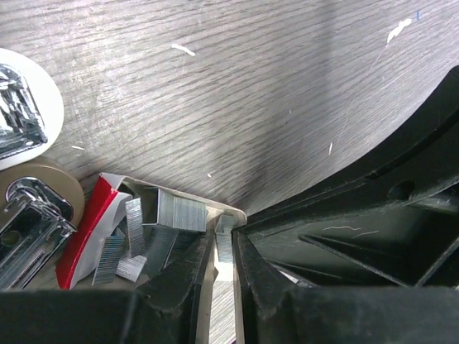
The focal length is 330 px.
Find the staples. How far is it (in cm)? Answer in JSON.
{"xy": [173, 213], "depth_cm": 12.3}
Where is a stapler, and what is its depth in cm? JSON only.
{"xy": [11, 222], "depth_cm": 8.3}
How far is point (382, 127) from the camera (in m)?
0.25
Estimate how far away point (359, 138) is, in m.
0.23
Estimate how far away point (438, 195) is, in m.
0.11
